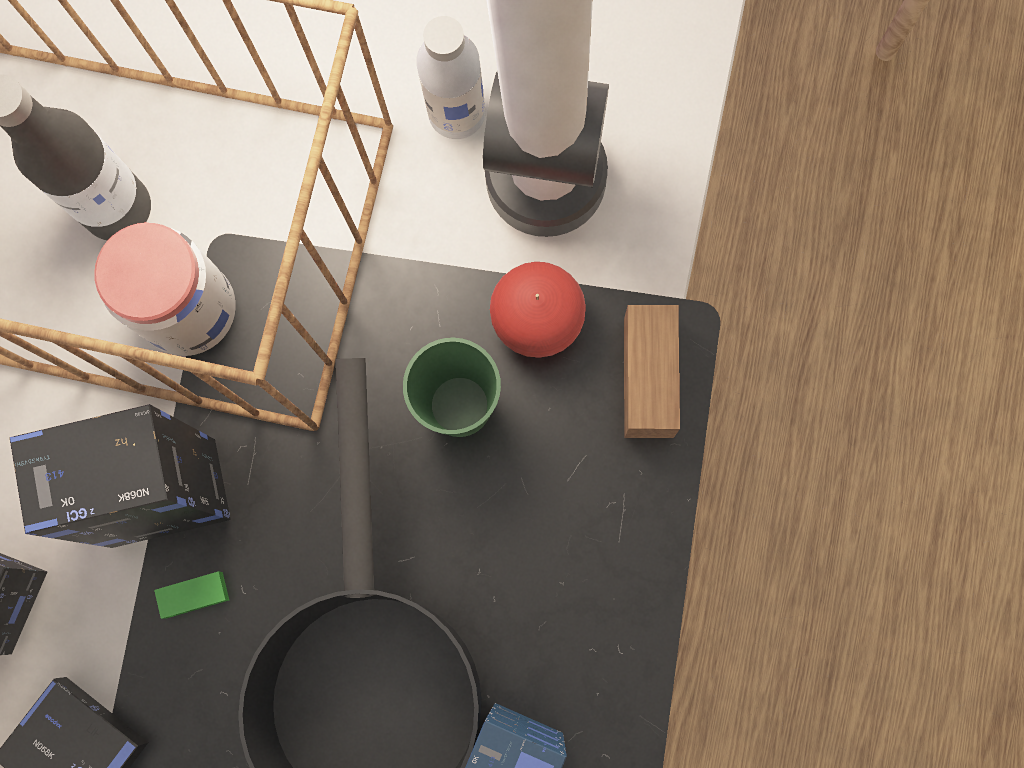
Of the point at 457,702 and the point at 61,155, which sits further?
the point at 457,702

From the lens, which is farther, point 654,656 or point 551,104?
point 654,656

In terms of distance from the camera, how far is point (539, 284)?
974mm

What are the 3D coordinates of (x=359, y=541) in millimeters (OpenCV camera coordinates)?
(-109, 113, 910)

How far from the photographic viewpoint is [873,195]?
1.736 metres

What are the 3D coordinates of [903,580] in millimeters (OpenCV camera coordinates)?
(507, 254, 1642)

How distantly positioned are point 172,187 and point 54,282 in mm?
126

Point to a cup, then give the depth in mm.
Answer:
(452,386), 1027 mm

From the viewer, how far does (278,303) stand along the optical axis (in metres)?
0.827

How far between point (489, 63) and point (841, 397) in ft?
2.666

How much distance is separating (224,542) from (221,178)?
0.306 m

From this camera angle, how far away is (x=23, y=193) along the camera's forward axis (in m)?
1.071

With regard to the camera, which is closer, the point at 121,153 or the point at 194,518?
the point at 194,518

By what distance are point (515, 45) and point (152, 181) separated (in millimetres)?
477

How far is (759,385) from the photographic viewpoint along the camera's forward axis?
1693 millimetres

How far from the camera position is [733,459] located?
1.676 metres

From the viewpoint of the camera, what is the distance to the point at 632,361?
97.9 cm

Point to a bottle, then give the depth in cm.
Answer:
(451, 79), 96.2 cm

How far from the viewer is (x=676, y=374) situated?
97.7cm
